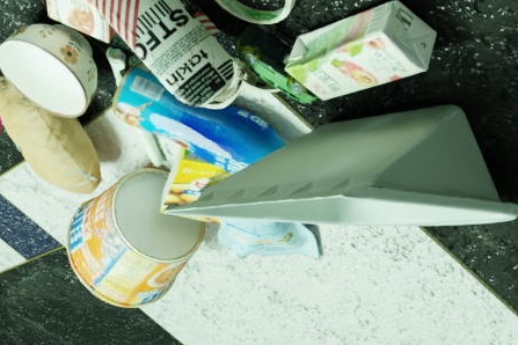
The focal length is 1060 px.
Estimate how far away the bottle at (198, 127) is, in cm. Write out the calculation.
Edges: (119, 83), (269, 154)
Real size ≈ 16.8 cm
Apparent size = √((269 − 119)² + (154 − 83)²) = 166 px
Depth = focal length × real size ÷ apparent size = 1060 × 16.8 ÷ 166 = 107.3 cm
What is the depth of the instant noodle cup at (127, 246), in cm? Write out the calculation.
Edges: (95, 296), (201, 221)
Real size ≈ 15.4 cm
Apparent size = √((201 − 95)² + (296 − 221)²) = 130 px
Depth = focal length × real size ÷ apparent size = 1060 × 15.4 ÷ 130 = 125.6 cm
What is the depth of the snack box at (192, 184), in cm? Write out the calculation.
Edges: (181, 148), (164, 212)
Real size ≈ 7.3 cm
Apparent size = √((181 − 164)² + (212 − 148)²) = 66 px
Depth = focal length × real size ÷ apparent size = 1060 × 7.3 ÷ 66 = 117.2 cm
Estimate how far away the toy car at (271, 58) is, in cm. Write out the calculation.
Edges: (245, 28), (314, 102)
Real size ≈ 9.2 cm
Apparent size = √((314 − 245)² + (102 − 28)²) = 101 px
Depth = focal length × real size ÷ apparent size = 1060 × 9.2 ÷ 101 = 96.6 cm
